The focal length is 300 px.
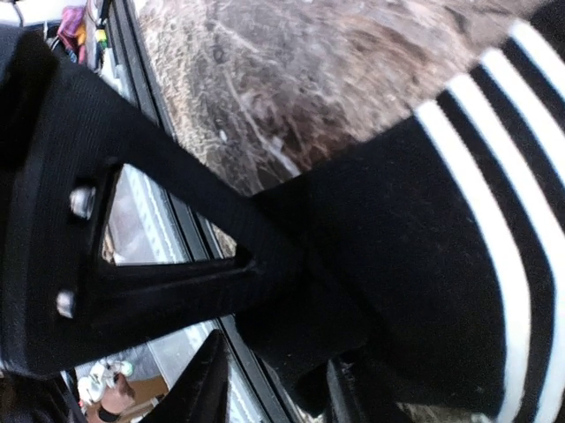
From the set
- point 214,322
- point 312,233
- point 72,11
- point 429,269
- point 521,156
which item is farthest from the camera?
point 72,11

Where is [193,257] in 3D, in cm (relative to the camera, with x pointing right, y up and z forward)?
(-5.0, -2.9, 18.2)

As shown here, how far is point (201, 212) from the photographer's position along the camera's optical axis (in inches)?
2.68

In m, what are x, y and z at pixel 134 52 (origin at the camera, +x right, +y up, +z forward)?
(-0.105, 0.120, 0.190)

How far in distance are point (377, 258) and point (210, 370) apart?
57 millimetres

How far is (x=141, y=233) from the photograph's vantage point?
10.59 inches

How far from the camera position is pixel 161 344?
371mm

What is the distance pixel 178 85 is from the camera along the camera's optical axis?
140 millimetres

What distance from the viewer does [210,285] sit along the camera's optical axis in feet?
0.246

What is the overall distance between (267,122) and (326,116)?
0.025 m

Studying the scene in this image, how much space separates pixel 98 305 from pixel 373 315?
7.2 centimetres

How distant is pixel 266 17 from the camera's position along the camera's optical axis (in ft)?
0.267

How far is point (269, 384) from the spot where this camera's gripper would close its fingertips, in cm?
6.8

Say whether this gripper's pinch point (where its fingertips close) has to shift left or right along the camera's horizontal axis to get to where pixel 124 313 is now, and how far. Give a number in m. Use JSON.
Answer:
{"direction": "left", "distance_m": 0.034}

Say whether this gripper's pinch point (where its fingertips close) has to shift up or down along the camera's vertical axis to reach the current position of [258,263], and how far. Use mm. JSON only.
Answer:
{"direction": "up", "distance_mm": 37}

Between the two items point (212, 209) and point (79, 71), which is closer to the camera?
point (79, 71)

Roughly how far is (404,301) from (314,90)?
60mm

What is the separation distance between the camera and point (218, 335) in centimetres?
9.3

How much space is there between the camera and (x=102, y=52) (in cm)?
27.6

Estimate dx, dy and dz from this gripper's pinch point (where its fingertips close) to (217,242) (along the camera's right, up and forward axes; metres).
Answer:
(-0.028, 0.036, 0.052)

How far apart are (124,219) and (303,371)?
320 mm

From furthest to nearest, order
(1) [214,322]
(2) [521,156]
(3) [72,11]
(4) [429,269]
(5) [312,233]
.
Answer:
(3) [72,11], (1) [214,322], (5) [312,233], (4) [429,269], (2) [521,156]

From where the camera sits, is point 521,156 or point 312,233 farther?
point 312,233

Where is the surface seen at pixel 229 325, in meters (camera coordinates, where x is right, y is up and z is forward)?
(-0.026, -0.066, 0.163)

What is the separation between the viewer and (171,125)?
0.158 meters

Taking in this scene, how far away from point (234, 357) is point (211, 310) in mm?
119

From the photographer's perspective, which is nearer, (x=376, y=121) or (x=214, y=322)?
(x=376, y=121)
